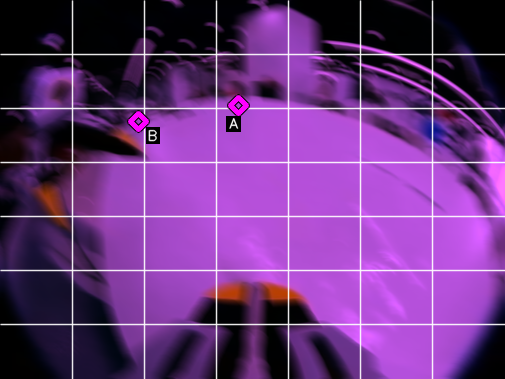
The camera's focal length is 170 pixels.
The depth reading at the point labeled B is 0.650 m.
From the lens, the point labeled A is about 0.937 m away.
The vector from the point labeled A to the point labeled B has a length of 0.616 m.
